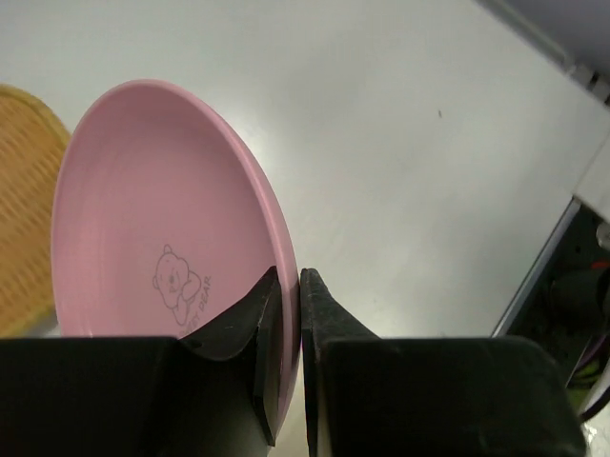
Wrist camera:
pink plate visible ... Yes.
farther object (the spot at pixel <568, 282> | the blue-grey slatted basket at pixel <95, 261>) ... Not in the image.
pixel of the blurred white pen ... Not in frame.
